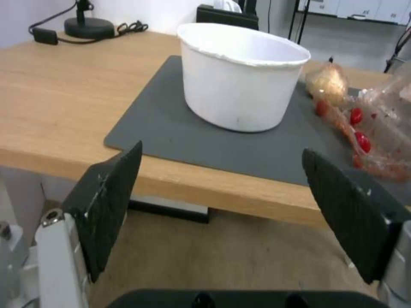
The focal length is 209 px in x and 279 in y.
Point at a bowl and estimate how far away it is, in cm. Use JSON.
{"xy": [239, 90], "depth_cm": 29.3}
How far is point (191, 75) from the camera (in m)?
0.32
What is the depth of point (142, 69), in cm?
49.1
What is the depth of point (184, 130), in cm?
32.7
